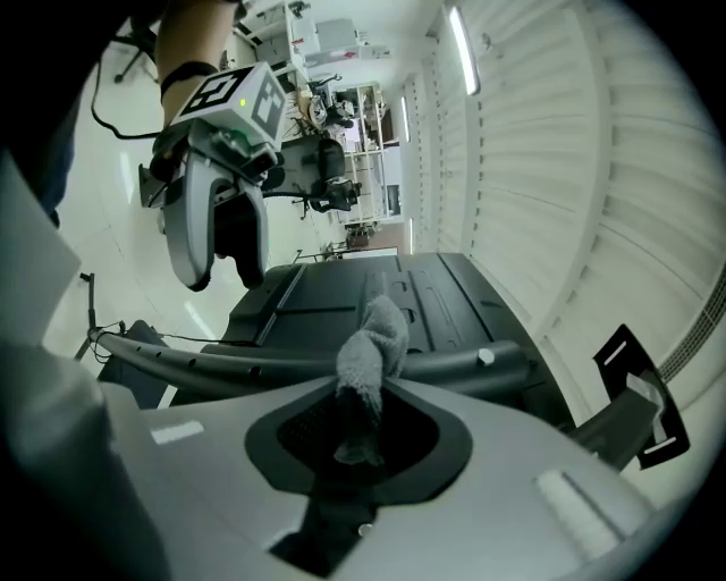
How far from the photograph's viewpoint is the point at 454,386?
10.4cm

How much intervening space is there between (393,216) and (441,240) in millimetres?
2064

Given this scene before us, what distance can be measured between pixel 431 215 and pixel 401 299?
13.598ft

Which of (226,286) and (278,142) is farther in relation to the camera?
(226,286)

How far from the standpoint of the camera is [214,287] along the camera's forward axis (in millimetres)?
1270

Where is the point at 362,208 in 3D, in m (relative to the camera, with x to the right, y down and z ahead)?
(-0.058, -2.504, 4.937)

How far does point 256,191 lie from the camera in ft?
0.501

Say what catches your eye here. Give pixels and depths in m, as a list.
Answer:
- grey cloth (380, 330): 0.120 m
- TV stand pole (227, 365): 0.131 m

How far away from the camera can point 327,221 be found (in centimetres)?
449.4

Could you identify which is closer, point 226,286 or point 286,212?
point 226,286

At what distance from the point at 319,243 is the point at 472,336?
13.143 feet

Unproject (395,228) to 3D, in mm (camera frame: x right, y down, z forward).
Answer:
(981, -1946, 5197)

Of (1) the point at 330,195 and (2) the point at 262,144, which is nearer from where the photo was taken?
(2) the point at 262,144

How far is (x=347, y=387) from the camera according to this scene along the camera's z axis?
8.3cm

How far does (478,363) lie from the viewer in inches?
4.28

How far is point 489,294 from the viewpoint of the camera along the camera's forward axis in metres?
0.384

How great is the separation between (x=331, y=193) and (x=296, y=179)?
75.03 inches

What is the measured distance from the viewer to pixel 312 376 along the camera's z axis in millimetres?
127
